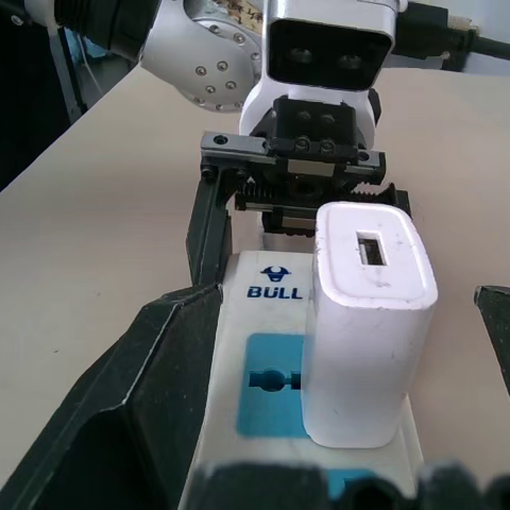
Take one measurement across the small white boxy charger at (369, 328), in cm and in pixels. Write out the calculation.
Actual size ≈ 6.6 cm
Edge pixels: (358, 447), (382, 205)
Apparent size = √((382 − 358)² + (447 − 205)²) = 243 px
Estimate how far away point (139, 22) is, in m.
0.22
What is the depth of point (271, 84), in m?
0.18
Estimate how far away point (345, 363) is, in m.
0.10
